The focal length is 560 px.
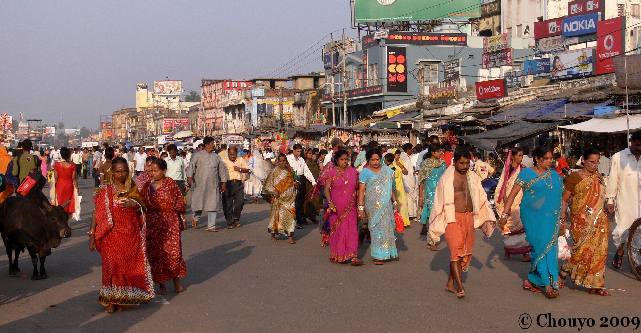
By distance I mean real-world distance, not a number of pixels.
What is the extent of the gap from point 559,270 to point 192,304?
4.40 m

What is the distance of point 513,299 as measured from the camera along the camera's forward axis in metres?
5.88

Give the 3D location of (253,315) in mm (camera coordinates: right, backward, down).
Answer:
(-633, -5344, 1415)

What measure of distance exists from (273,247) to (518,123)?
32.2 ft

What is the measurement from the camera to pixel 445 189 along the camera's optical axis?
5.99 metres

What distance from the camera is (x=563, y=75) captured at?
26.9 m

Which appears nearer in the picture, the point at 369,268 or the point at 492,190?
the point at 369,268

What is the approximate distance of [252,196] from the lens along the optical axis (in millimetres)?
19219

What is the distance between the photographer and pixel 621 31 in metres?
27.1

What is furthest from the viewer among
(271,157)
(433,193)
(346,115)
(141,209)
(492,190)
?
(346,115)

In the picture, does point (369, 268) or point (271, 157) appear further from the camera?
point (271, 157)

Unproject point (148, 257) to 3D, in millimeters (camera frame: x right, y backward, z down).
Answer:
(-1861, -6105, 982)

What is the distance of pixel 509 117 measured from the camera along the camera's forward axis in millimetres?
19000

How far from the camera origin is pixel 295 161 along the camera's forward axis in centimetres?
1214

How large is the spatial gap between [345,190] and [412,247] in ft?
6.84

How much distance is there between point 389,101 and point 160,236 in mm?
34148

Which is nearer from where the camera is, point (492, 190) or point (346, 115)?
point (492, 190)

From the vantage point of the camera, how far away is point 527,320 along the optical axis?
513cm

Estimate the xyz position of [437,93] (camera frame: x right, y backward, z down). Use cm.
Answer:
(563, -2725, -352)

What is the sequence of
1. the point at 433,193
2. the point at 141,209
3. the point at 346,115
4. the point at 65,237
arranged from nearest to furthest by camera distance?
the point at 141,209, the point at 65,237, the point at 433,193, the point at 346,115

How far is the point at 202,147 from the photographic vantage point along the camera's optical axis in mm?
12219

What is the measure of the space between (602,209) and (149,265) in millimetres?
4861

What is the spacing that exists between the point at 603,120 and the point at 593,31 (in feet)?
65.1
